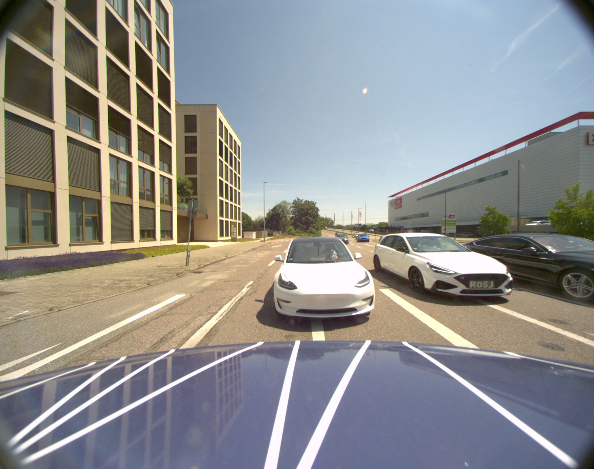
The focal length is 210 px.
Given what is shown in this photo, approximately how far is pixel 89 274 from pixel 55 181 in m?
7.31

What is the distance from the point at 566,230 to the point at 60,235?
49676 millimetres

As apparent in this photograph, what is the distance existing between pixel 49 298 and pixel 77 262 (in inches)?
198

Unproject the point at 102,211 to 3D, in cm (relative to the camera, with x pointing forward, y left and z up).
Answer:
(1465, 1376, 181)

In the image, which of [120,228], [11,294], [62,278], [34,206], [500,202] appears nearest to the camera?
[11,294]

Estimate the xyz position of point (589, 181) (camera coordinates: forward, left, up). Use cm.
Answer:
(5039, -7037, 1323)

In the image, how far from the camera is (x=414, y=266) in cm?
515

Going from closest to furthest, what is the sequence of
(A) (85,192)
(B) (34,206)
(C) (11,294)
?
(C) (11,294)
(B) (34,206)
(A) (85,192)

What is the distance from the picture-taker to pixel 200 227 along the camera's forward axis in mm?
35260

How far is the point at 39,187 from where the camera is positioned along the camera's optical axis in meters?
11.2

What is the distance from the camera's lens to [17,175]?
1044 cm

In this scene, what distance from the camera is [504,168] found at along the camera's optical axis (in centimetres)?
6913

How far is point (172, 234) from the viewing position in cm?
2274

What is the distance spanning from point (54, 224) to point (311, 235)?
62927 mm

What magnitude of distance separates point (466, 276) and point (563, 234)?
37442 mm

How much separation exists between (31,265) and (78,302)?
5.98m

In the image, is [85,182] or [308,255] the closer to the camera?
[308,255]

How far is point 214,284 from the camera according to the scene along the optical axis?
24.4 ft

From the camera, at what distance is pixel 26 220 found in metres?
12.2

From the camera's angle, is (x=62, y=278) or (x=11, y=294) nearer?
(x=11, y=294)

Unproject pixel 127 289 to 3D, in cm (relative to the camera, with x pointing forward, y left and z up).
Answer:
(704, 577, -179)

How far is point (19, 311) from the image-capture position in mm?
4904

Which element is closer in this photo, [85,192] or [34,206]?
[34,206]
